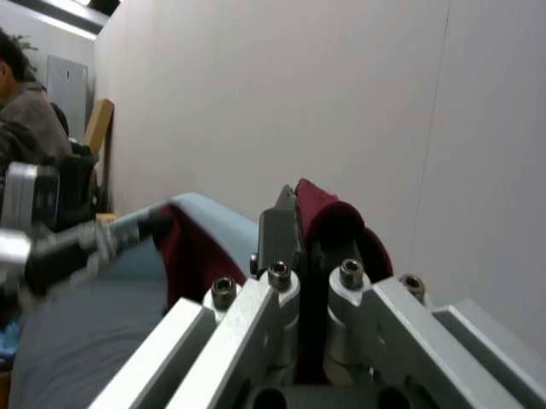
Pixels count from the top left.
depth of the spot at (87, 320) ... 0.982 m
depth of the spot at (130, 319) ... 1.039 m
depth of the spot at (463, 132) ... 0.621 m
